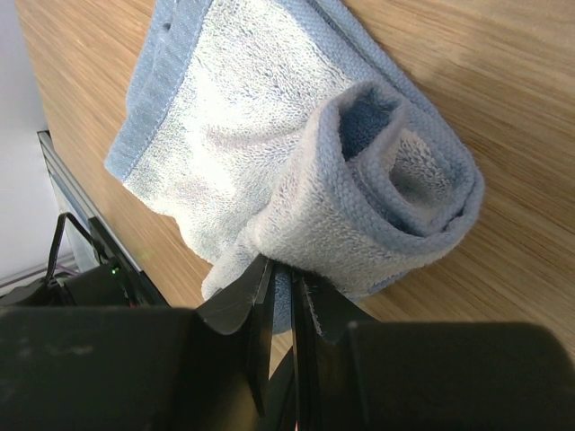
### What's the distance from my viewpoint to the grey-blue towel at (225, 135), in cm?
16.8 cm

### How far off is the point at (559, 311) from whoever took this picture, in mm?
97 mm

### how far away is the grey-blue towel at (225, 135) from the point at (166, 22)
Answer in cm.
6.6 cm

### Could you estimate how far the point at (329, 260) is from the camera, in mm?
112 mm

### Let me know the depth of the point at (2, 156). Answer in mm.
542 mm

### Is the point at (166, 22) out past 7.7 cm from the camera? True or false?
True

